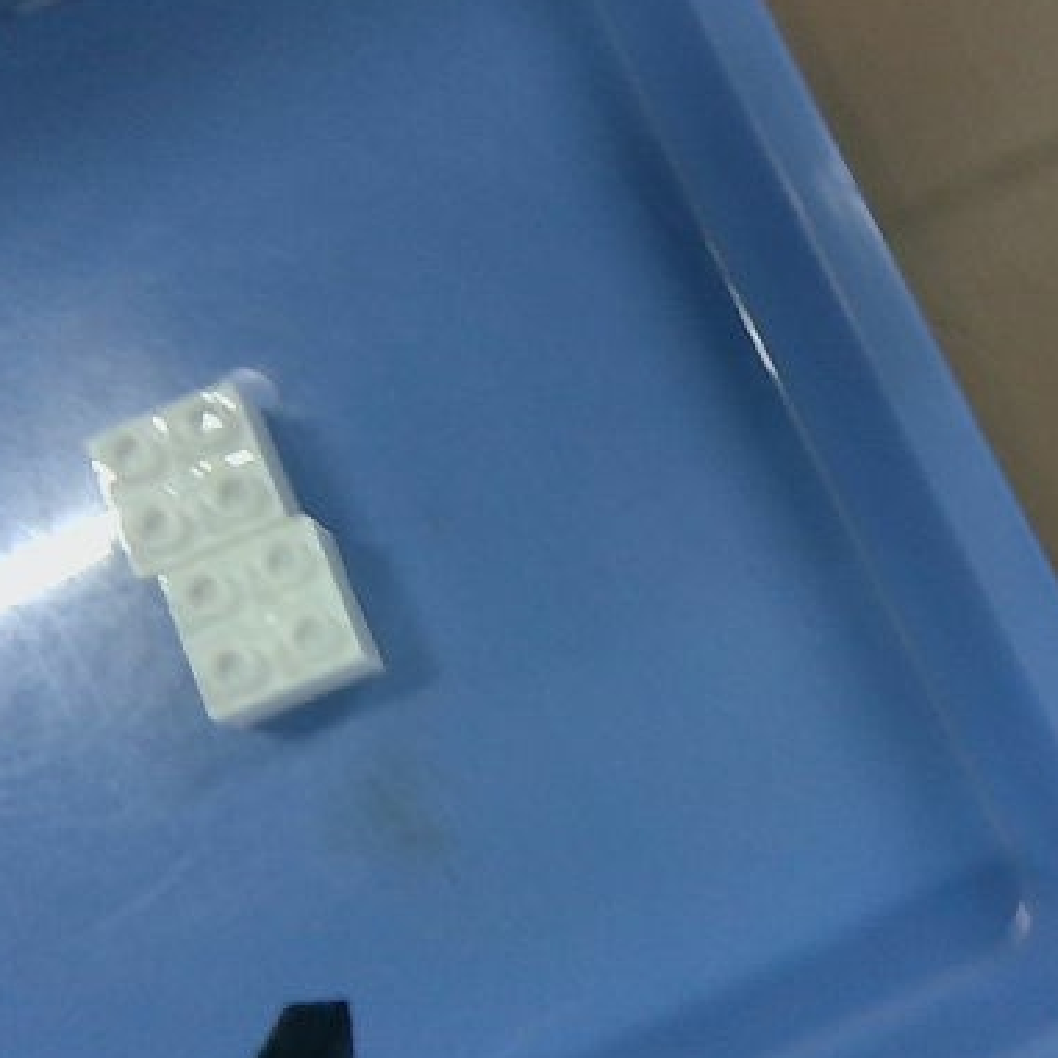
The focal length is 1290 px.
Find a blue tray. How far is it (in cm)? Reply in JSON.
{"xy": [740, 878], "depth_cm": 26.1}
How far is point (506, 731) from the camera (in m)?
0.267
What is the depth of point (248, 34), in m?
0.299
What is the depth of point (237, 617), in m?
0.253
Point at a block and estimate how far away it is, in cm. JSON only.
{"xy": [265, 609], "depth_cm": 25.3}
